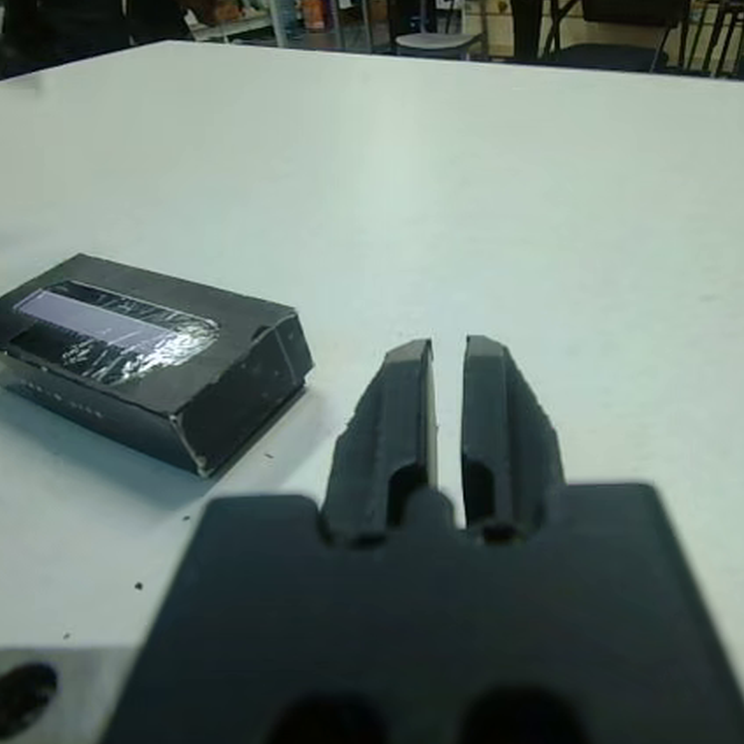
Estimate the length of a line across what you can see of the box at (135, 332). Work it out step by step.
True span ≈ 6.2 cm
Edges: (99, 431), (158, 274)
Span in pixels = sqrt((158 - 99)^2 + (431 - 274)^2) = 168 px
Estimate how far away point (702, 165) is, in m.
0.341
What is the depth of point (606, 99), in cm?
46.0
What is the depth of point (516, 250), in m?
0.267
